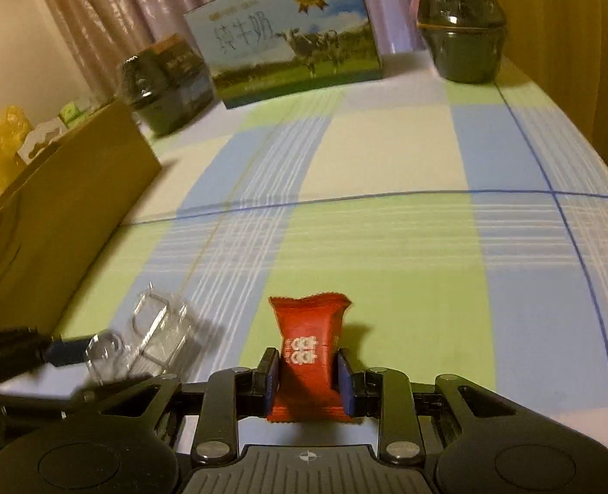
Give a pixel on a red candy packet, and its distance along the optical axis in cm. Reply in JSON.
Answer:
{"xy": [308, 347], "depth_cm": 13.1}

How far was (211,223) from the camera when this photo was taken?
30.0cm

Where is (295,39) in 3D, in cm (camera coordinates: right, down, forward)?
(-1.3, -31.2, 41.5)

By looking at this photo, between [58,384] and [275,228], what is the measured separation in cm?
24.7

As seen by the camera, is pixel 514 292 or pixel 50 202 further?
pixel 50 202

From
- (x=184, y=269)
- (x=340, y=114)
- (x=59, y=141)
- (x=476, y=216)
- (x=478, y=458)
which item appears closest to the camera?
(x=478, y=458)

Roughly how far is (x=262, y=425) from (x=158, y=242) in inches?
8.89

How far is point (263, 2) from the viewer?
1.227 ft

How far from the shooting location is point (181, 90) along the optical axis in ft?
1.682

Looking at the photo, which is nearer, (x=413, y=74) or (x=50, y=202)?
(x=50, y=202)

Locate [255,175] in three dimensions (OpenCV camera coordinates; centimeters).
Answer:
(-5.1, -7.6, 33.5)

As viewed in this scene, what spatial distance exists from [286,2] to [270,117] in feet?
0.602

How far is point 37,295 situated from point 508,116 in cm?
54.3

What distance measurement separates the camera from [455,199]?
228mm

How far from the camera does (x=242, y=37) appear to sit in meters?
0.422

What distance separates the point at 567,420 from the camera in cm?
10.1

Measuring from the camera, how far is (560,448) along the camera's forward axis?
1.63 inches

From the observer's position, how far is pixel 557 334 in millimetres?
134
